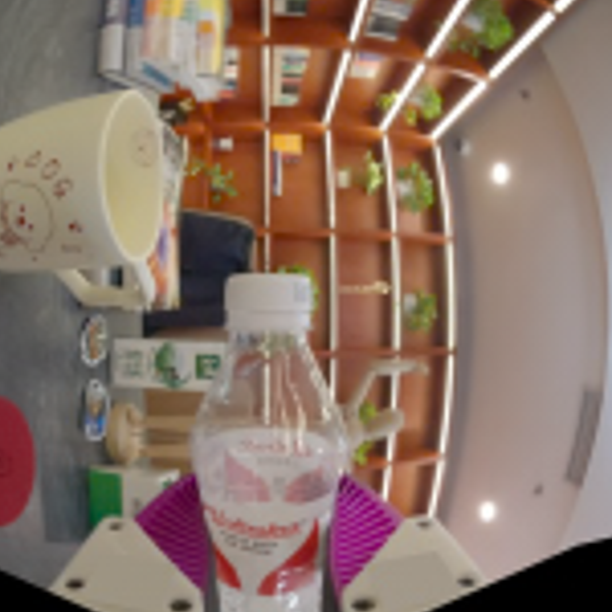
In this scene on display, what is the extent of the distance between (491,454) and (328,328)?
1441 millimetres

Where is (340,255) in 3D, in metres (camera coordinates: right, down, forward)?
(0.242, -0.350, 2.428)

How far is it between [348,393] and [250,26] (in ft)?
7.662

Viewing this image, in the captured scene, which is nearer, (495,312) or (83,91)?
(83,91)

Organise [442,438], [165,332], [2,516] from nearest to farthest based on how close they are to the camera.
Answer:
[2,516] < [165,332] < [442,438]

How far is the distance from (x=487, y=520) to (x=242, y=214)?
9.027ft

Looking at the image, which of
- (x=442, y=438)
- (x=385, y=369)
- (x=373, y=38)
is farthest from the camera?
(x=442, y=438)

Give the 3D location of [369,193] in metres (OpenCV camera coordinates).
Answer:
(0.460, -0.792, 2.421)

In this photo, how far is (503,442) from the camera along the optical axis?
1905 mm

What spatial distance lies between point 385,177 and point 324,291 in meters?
0.936

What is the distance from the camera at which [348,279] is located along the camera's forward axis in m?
2.428

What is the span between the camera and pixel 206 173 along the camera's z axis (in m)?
2.248

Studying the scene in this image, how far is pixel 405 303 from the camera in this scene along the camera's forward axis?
7.722 feet

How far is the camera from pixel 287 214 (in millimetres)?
2434

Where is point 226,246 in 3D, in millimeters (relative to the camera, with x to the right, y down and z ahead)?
(-216, -165, 958)

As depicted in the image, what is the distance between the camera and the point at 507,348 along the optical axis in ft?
6.507

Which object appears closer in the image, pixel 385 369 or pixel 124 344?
pixel 124 344

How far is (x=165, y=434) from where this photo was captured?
1.253 feet

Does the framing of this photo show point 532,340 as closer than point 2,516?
No

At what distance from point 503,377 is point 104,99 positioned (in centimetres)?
238.5

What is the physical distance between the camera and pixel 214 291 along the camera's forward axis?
943mm

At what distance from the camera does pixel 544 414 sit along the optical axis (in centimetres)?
159.8

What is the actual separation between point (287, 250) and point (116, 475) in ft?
7.219
